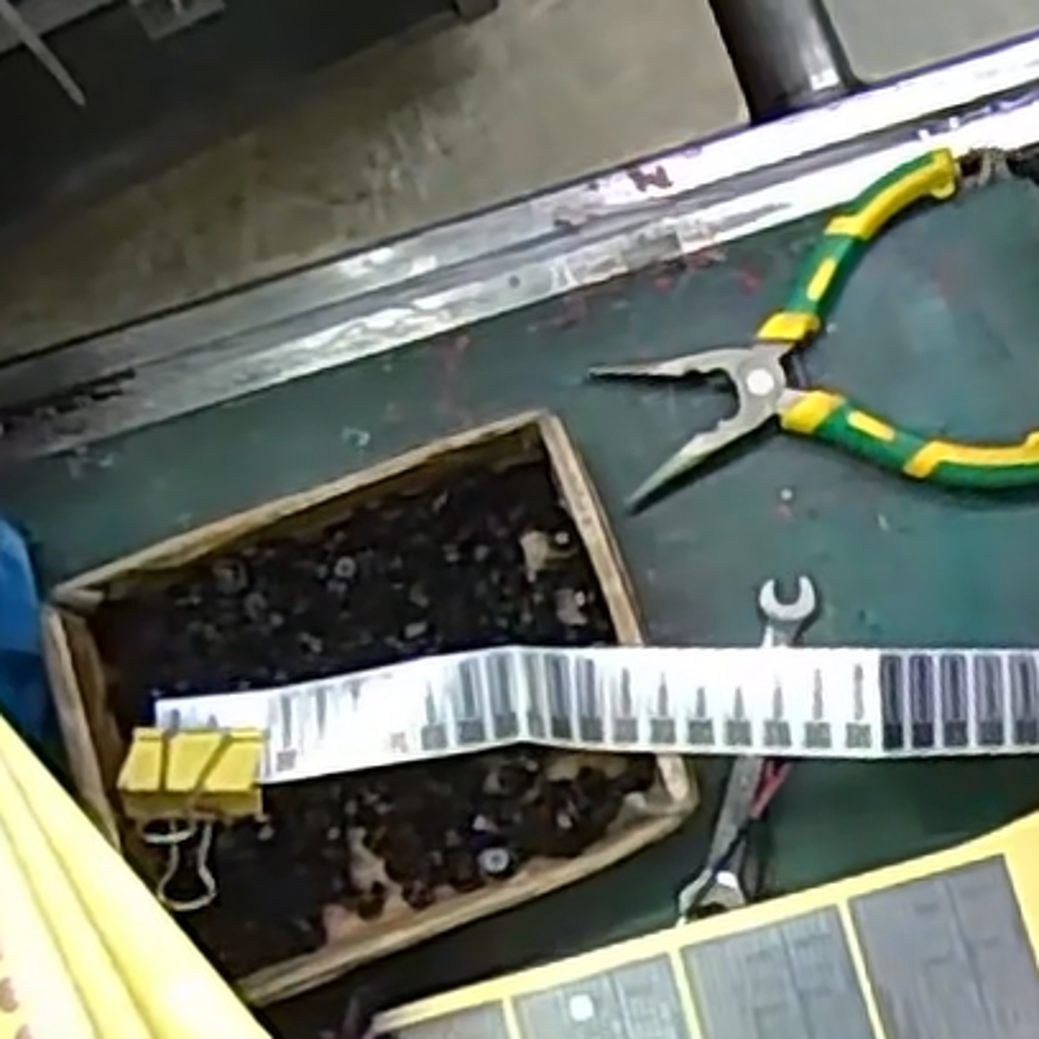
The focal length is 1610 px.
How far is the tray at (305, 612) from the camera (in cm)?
50.8
